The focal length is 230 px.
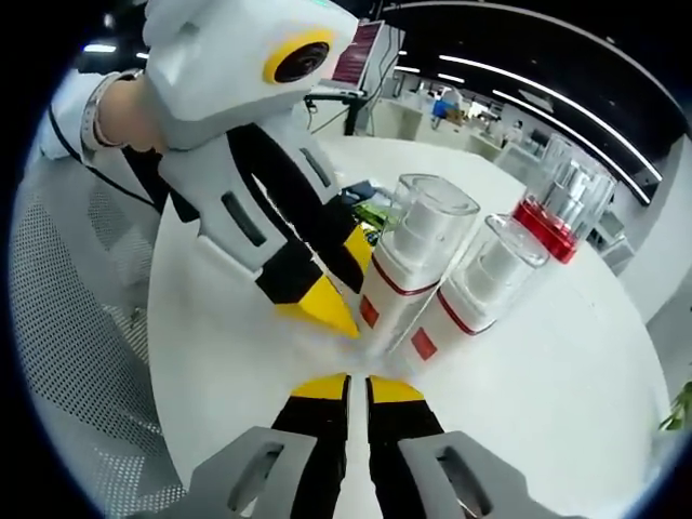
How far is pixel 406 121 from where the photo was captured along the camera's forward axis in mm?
3016

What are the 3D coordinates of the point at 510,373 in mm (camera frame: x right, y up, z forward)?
(139, -94, 161)

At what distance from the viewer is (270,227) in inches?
3.56

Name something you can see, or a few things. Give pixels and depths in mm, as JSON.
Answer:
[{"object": "sachet", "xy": [368, 214], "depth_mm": 275}]

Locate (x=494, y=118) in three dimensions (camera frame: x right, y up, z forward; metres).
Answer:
(3.082, 3.450, 3.665)

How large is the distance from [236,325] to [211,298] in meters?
0.036

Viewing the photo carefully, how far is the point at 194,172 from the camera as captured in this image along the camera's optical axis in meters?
0.066

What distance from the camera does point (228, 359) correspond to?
13.2cm

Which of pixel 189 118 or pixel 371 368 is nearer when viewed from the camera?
pixel 189 118

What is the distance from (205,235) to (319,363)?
0.111 meters

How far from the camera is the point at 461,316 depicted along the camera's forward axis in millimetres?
87

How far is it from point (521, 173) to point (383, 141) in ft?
4.809

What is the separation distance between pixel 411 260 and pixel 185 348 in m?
0.165

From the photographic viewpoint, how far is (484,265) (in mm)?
77

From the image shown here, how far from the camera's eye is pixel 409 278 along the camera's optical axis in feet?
0.304

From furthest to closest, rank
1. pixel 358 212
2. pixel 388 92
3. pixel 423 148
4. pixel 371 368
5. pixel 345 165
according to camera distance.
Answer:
pixel 388 92 > pixel 423 148 > pixel 345 165 > pixel 358 212 > pixel 371 368

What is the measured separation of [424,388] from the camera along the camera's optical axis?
14.5 cm

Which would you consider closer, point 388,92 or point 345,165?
point 345,165
